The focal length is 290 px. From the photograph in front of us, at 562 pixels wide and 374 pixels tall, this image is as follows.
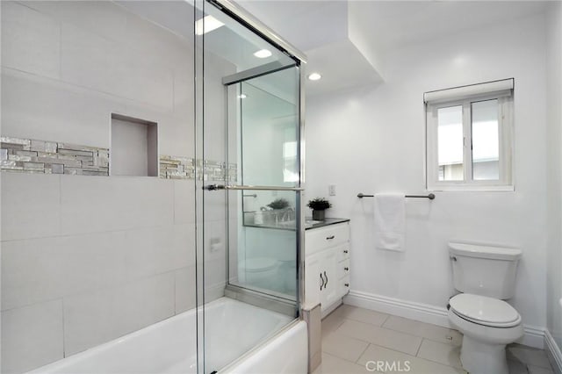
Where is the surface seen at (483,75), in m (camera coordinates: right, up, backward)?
(1.61, 0.89, -2.27)

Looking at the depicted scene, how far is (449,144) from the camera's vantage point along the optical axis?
8.21 feet

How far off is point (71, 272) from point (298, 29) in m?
2.08

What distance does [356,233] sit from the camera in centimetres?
281

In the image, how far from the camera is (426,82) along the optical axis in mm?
2490

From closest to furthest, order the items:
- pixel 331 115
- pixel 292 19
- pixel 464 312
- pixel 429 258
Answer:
pixel 464 312
pixel 292 19
pixel 429 258
pixel 331 115

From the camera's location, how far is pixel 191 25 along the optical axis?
1826mm

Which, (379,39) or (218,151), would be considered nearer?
(218,151)

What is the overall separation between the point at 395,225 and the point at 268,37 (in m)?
1.87

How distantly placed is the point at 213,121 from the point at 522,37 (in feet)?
7.92

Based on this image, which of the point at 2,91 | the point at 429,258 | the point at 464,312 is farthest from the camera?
the point at 429,258

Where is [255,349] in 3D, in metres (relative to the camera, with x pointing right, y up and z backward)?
(-0.13, -0.83, -1.45)

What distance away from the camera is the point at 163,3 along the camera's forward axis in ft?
5.33

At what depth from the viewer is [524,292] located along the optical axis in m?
2.11

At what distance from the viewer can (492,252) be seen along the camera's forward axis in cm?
207

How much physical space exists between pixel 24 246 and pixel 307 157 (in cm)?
242

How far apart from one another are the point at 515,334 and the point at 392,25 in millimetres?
2266

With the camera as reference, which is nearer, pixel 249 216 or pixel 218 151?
pixel 218 151

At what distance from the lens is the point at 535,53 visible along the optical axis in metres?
2.09

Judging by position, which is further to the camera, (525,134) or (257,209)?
(525,134)

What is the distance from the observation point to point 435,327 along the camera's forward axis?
2.38 m

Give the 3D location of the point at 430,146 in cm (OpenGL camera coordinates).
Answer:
(134, 37, -256)

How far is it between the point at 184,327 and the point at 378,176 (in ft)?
6.68
